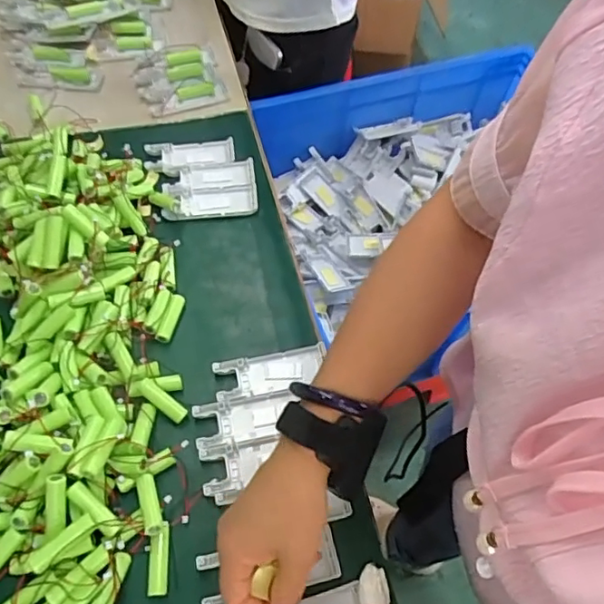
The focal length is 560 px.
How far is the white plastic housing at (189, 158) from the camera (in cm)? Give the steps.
Opposite edges: (144, 162), (235, 154)
True size: about 11.0 cm
Size in pixels = sqrt((235 - 144)^2 + (162 - 154)^2) = 91 px
Distance = focal length * true size / size in pixels = 560 * 11.0 / 91 = 67.7 cm
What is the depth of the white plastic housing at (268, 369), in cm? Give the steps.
Opposite edges: (212, 371), (325, 350)
True size: about 10.7 cm
Size in pixels = sqrt((325 - 212)^2 + (371 - 350)^2) = 115 px
Distance = focal length * true size / size in pixels = 560 * 10.7 / 115 = 52.1 cm
